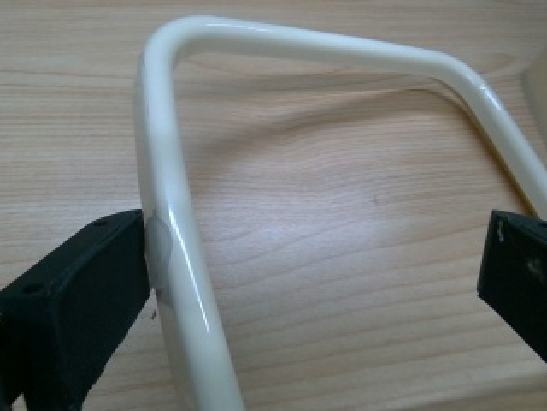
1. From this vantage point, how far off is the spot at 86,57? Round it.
7 in
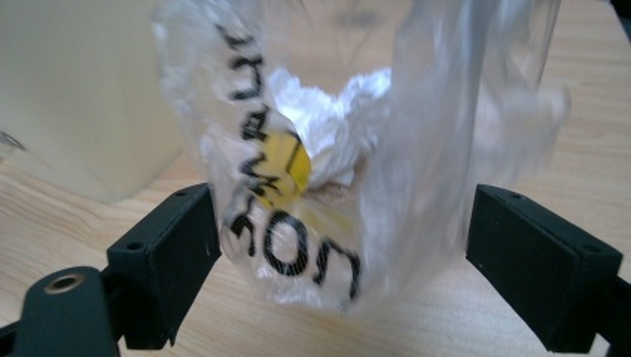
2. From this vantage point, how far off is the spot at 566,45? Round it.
11 in
